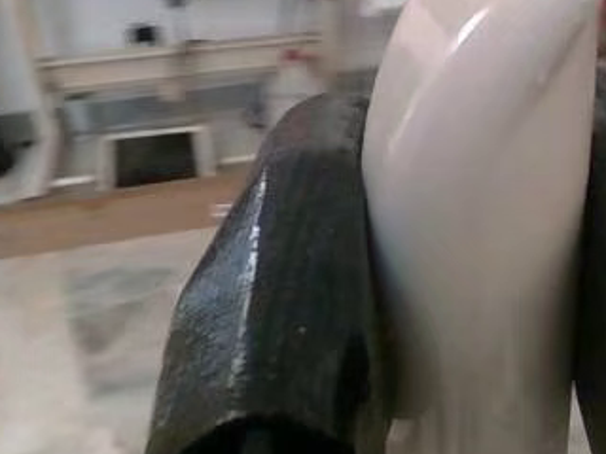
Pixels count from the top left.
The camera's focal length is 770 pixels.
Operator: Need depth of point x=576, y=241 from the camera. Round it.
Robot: 3 in
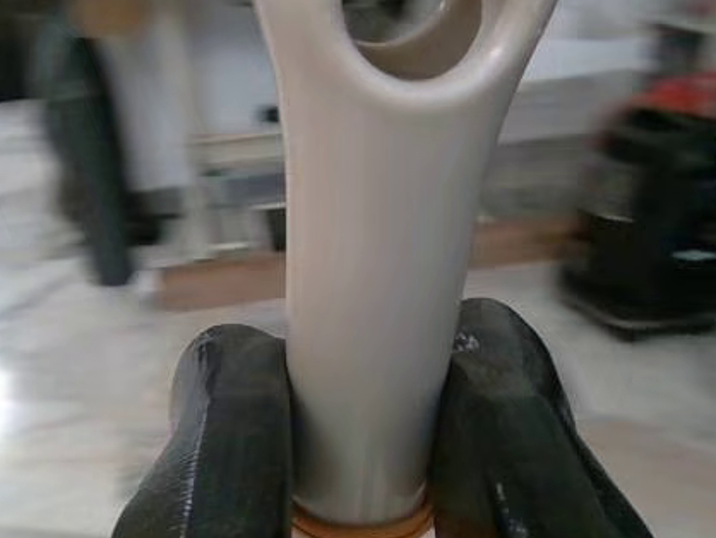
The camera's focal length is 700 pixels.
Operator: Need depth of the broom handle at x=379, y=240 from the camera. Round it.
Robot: 3 in
